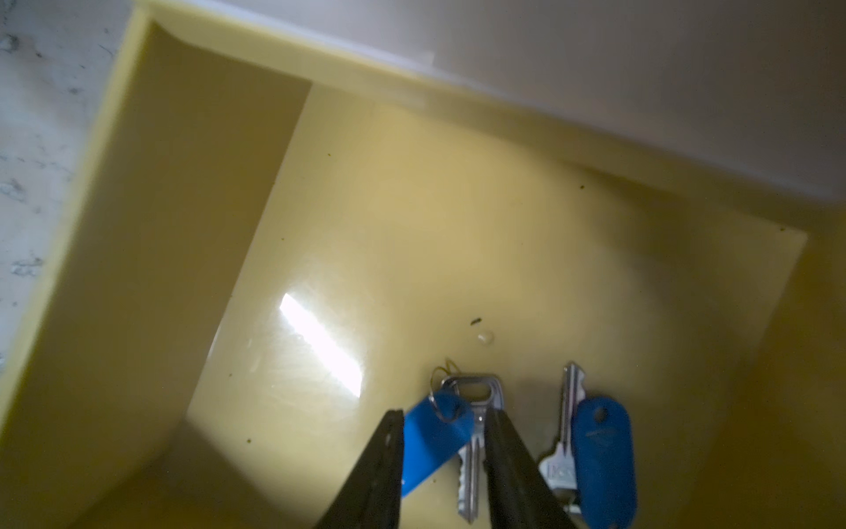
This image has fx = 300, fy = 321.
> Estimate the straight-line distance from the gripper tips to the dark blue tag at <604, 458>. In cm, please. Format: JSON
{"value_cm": 6.7}
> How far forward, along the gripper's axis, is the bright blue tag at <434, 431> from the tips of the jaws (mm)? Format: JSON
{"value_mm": 8}
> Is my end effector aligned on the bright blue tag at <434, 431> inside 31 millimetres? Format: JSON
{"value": true}
